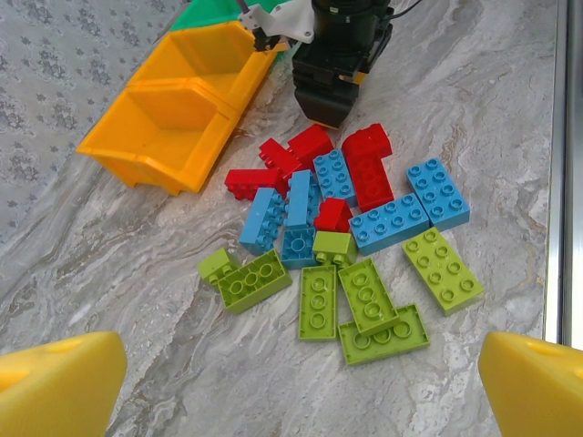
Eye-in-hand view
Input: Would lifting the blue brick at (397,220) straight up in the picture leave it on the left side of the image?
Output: no
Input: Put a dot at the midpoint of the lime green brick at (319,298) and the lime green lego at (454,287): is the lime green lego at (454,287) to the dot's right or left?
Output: right
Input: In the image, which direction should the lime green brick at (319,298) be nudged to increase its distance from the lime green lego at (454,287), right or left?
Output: left
